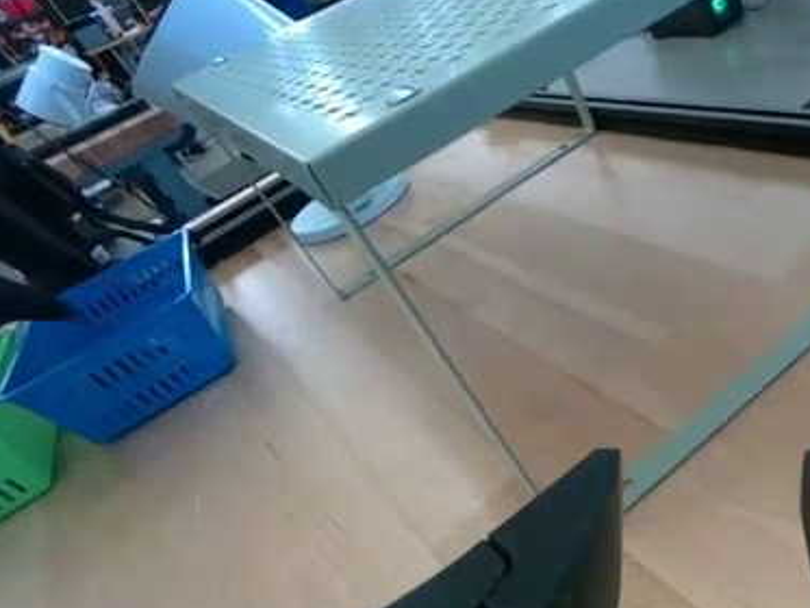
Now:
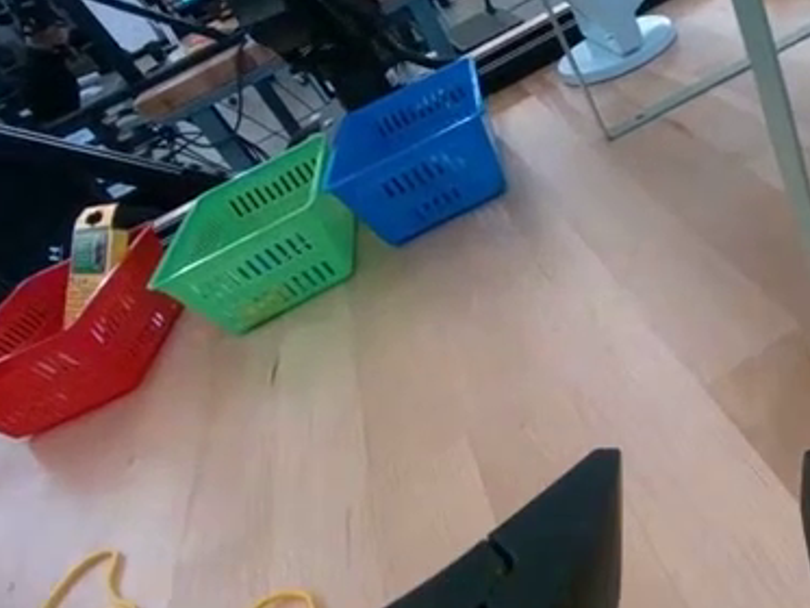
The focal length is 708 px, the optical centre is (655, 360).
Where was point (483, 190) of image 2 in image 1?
[211, 367]
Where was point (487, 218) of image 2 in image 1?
[214, 398]
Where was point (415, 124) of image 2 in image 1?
[131, 304]
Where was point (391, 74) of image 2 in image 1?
[99, 252]
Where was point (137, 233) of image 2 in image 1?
out of view
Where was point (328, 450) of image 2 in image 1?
out of view
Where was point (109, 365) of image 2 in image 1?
out of view
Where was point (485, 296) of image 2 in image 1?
[209, 487]
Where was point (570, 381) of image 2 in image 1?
[297, 569]
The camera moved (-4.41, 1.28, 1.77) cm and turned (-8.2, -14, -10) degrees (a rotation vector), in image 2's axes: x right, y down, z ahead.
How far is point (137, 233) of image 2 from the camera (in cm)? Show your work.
Match in image 1: out of view, so can't triangulate
Depth ≈ 50.8 cm
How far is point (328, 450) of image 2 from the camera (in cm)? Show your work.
Match in image 1: out of view, so can't triangulate
Depth ≈ 33.2 cm
